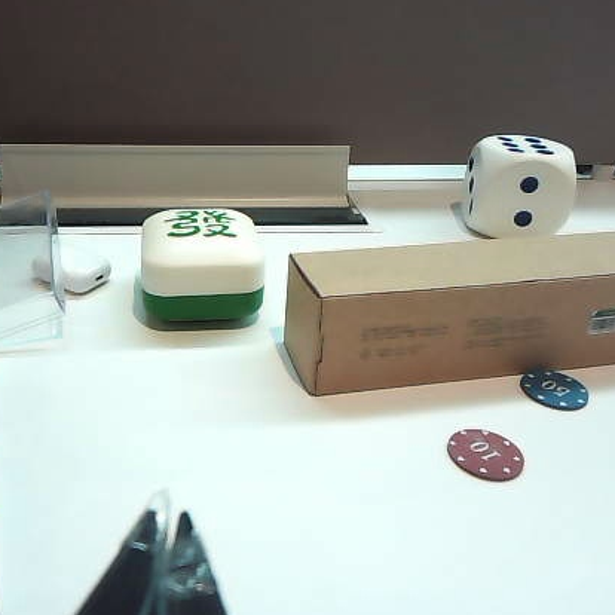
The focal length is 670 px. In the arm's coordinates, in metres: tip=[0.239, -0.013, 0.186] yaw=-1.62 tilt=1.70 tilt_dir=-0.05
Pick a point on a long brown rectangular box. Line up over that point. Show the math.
Long brown rectangular box: pixel (381, 318)
Where the gripper would land: below the picture
Offset right in the picture ~ 0.093 m
Offset up in the picture ~ 0.281 m
Picture right, in the arm's axes = (cos(yaw), sin(yaw)) = (cos(-1.62), sin(-1.62)) = (-0.049, -0.999)
Picture up, in the arm's axes = (-sin(yaw), cos(yaw)) = (0.999, -0.049)
Move = offset right * picture right + offset up * picture up = 0.093 * (-0.049, -0.999) + 0.281 * (0.999, -0.049) = (0.276, -0.107) m
Target = tip + move = (0.239, -0.013) + (0.276, -0.107) = (0.515, -0.120) m
Length of the move = sqrt(0.276**2 + (-0.107)**2) = 0.296 m
Already lined up (within 0.02 m)? 0.296 >= 0.02, so no
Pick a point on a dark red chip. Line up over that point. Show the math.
Dark red chip: pixel (479, 452)
Where the gripper would land: below the picture
Offset right in the picture ~ 0.137 m
Offset up in the picture ~ 0.227 m
Picture right, in the arm's axes = (cos(yaw), sin(yaw)) = (cos(-1.62), sin(-1.62)) = (-0.049, -0.999)
Picture up, in the arm's axes = (-sin(yaw), cos(yaw)) = (0.999, -0.049)
Move = offset right * picture right + offset up * picture up = 0.137 * (-0.049, -0.999) + 0.227 * (0.999, -0.049) = (0.220, -0.148) m
Target = tip + move = (0.239, -0.013) + (0.220, -0.148) = (0.459, -0.161) m
Length of the move = sqrt(0.220**2 + (-0.148)**2) = 0.265 m
Already lined up (within 0.02 m)? 0.265 >= 0.02, so no
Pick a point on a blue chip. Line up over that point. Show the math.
Blue chip: pixel (554, 389)
Where the gripper would land: below the picture
Offset right in the picture ~ 0.202 m
Offset up in the picture ~ 0.284 m
Picture right, in the arm's axes = (cos(yaw), sin(yaw)) = (cos(-1.62), sin(-1.62)) = (-0.049, -0.999)
Picture up, in the arm's axes = (-sin(yaw), cos(yaw)) = (0.999, -0.049)
Move = offset right * picture right + offset up * picture up = 0.202 * (-0.049, -0.999) + 0.284 * (0.999, -0.049) = (0.274, -0.216) m
Target = tip + move = (0.239, -0.013) + (0.274, -0.216) = (0.513, -0.229) m
Length of the move = sqrt(0.274**2 + (-0.216)**2) = 0.349 m
Already lined up (within 0.02 m)? 0.349 >= 0.02, so no
